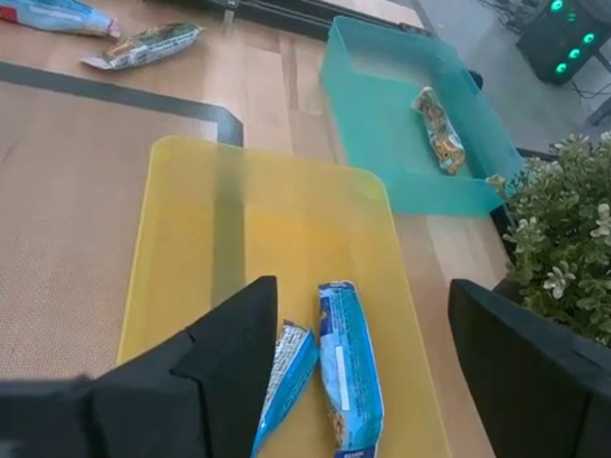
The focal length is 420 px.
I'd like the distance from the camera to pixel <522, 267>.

roughly 11.4 inches

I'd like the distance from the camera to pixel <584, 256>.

roughly 10.5 inches

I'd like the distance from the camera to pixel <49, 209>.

roughly 12.6 inches

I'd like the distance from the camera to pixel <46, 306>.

roughly 11.1 inches

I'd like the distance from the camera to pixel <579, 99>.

roughly 117.4 inches

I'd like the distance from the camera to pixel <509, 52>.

roughly 120.6 inches

